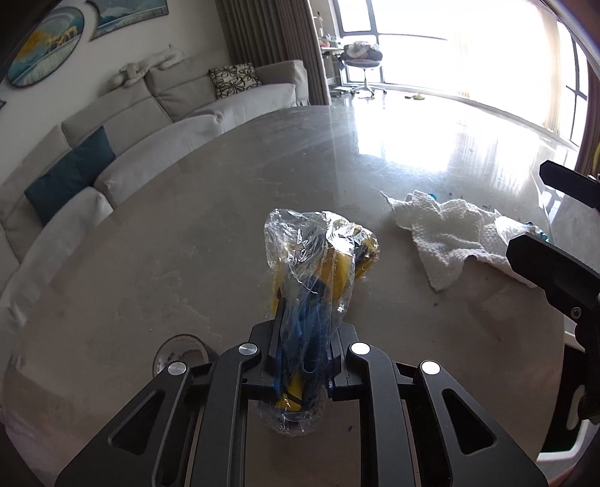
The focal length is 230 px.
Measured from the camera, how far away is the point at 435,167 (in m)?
0.252

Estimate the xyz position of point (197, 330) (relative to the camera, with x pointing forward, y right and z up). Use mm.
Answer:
(153, -77, -59)

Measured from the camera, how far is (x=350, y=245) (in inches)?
4.43

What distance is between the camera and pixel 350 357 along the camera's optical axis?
0.075 m

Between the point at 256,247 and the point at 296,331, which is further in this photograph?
the point at 256,247

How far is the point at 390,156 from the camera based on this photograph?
283mm

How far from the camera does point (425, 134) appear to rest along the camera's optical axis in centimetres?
33.4

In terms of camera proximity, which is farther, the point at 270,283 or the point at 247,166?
the point at 247,166

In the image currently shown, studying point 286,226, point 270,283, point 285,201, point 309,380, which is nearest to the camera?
point 309,380

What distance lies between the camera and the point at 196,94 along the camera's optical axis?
4.322ft

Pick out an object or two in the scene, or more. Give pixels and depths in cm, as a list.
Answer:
- glossy floor [450,112]: 172.0 cm
- towel [450,232]: 16.4 cm
- grey table [188,243]: 22.6 cm

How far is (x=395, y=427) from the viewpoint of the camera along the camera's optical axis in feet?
0.141

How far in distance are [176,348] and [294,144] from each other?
13.71 inches

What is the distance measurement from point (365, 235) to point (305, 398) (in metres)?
0.092

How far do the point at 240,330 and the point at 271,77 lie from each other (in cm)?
194.2

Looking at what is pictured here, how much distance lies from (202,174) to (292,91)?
149.5 cm

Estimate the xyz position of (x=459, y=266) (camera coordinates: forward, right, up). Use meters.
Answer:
(0.130, 0.107, -0.010)

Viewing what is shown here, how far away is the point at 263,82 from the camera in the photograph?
1.485 metres
